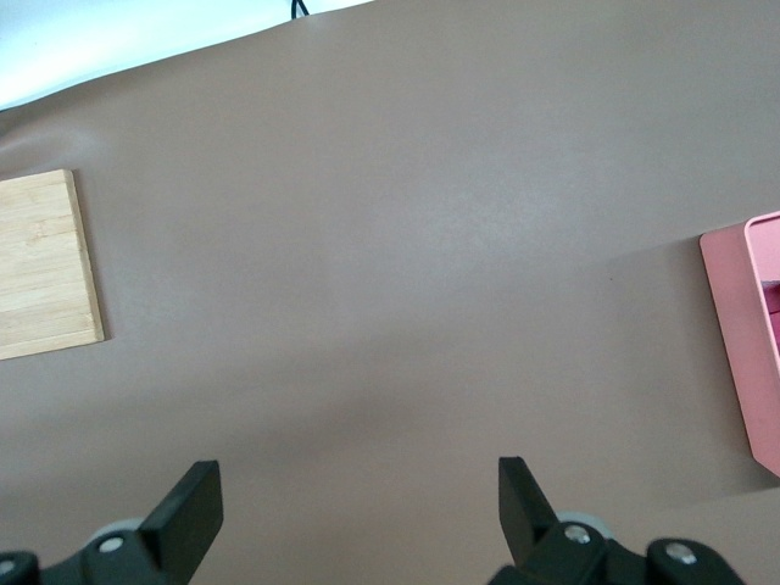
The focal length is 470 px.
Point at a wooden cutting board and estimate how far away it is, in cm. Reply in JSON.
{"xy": [50, 313], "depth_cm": 63.8}
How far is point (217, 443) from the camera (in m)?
0.650
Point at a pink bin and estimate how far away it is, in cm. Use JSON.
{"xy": [740, 252], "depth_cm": 51.4}
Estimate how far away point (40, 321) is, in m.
0.639
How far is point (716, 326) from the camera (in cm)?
59.8
